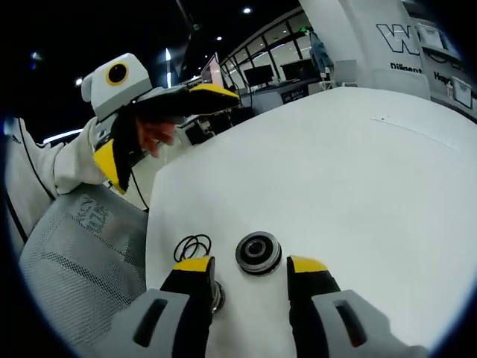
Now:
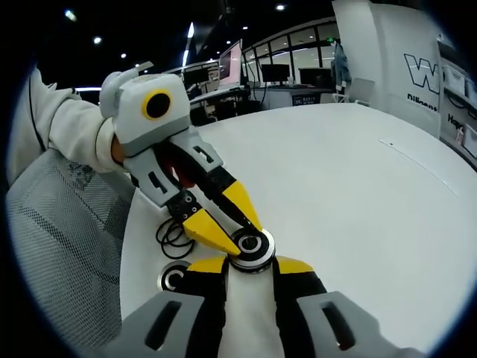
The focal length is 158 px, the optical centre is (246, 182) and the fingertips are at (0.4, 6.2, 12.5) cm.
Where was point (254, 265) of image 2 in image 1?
[261, 268]
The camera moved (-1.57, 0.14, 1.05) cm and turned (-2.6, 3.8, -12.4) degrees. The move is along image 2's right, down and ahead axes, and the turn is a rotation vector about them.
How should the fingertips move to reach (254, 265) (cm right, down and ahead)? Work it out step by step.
In image 1: (261, 268)
Lens distortion: large, but it has little effect on this depth
With the camera's turn undone = (261, 268) rotated by (2.6, -3.8, 12.4) degrees = (233, 259)
Parallax in x = 233 - 254 = -21 px
Pixels from centre = 233 - 246 = -13 px
Depth = (focal length * move right - pixels from centre * move ahead) / parallax = (158 * (-1.57) - (-13) * 1.05) / (-21) = (-248.06 - (-13.65)) / (-21) = -234.41 / (-21) = 11.2 cm
Right of the camera ≈ 0.6 cm
Down from the camera ≈ 6.6 cm
Offset = (right, down, depth) - fingertips = (0.6, 6.6, 11.2) - (0.4, 6.2, 12.5) = (0.2, 0.4, -1.3) cm
Would closing now pinch that exact spot? yes
